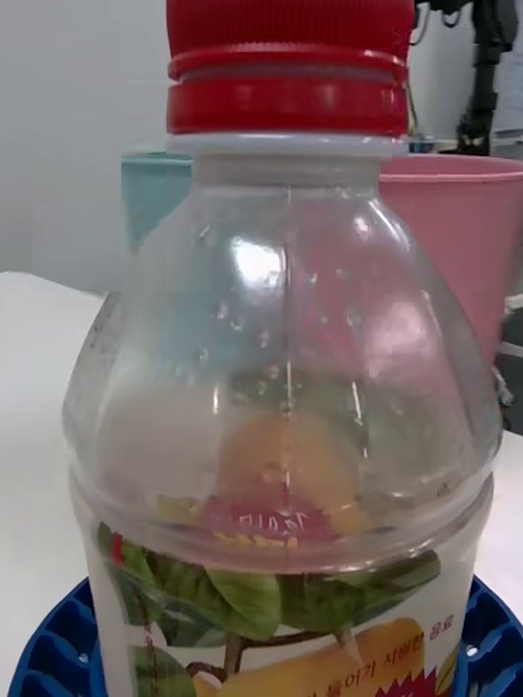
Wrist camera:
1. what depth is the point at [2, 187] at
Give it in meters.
1.451 meters, roughly.
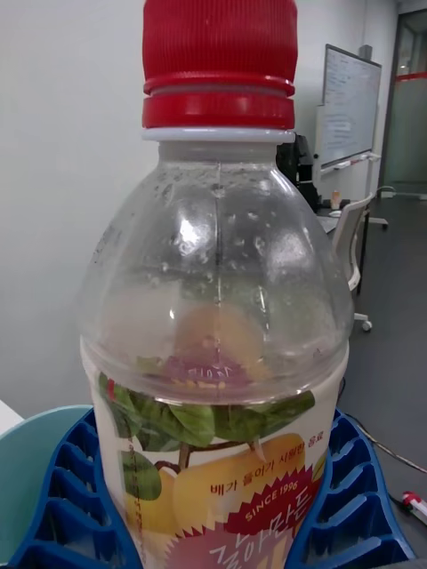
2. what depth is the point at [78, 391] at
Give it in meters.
1.774 meters, roughly.
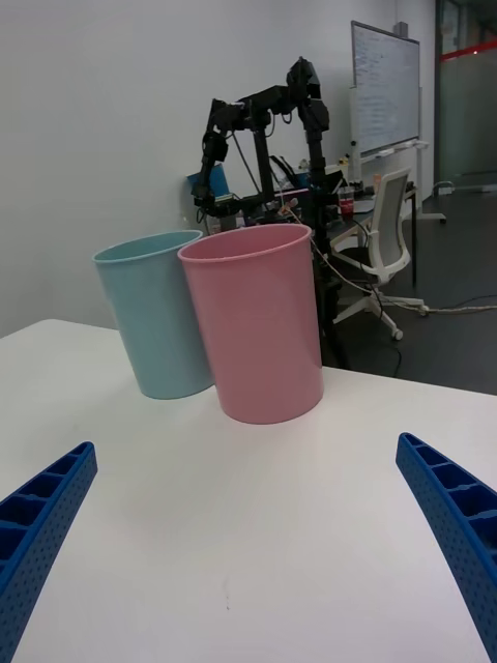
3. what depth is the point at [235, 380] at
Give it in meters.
0.500 meters, roughly.
